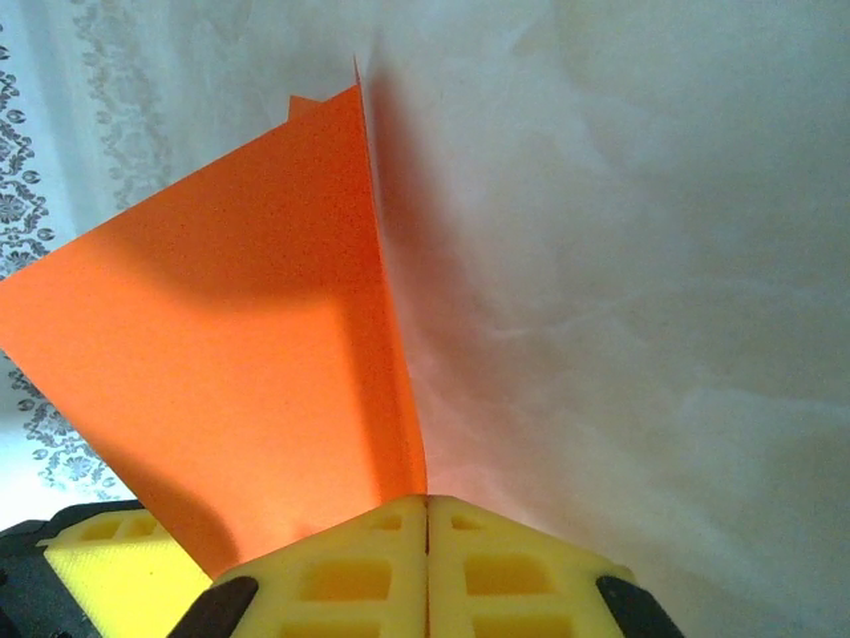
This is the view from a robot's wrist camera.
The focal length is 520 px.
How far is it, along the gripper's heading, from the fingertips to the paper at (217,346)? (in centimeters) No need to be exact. 3 centimeters
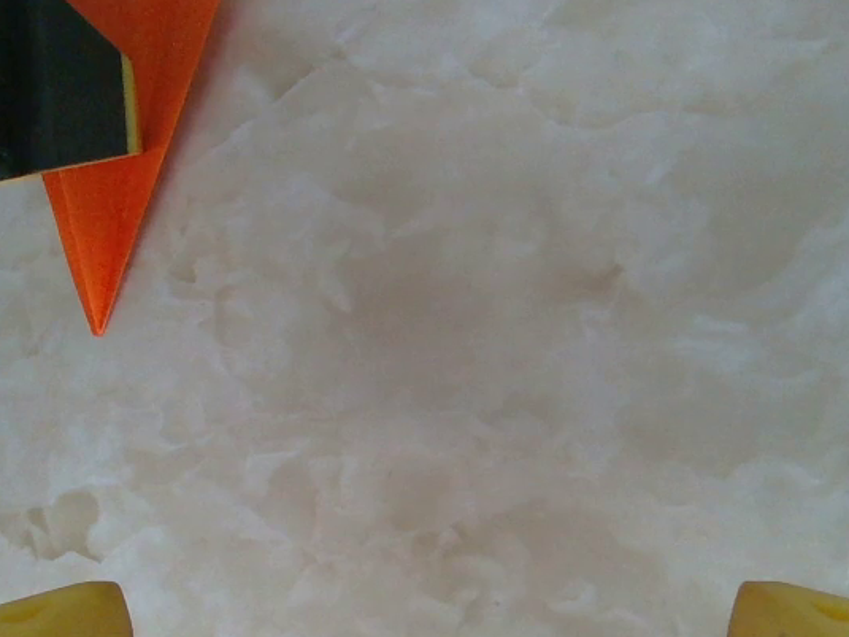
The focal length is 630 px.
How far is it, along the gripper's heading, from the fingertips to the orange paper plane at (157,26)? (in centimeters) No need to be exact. 21 centimeters
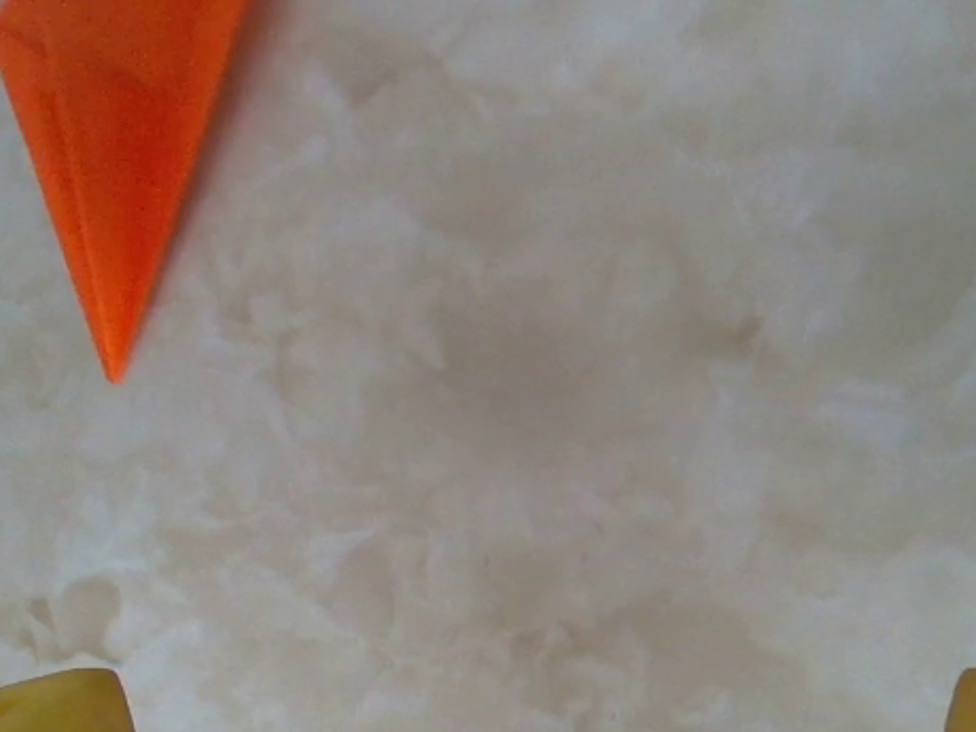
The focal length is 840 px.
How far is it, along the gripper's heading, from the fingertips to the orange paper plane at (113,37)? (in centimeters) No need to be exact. 23 centimeters
